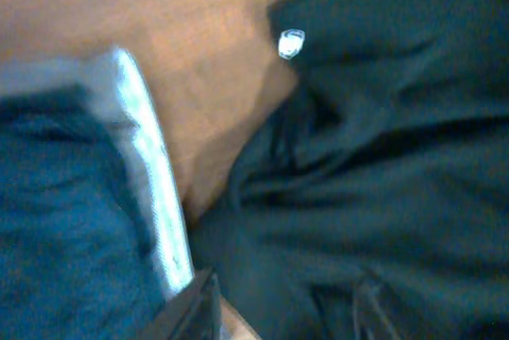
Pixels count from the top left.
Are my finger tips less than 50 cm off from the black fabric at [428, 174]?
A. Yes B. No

A.

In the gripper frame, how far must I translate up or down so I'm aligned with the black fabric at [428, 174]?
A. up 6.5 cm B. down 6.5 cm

B.

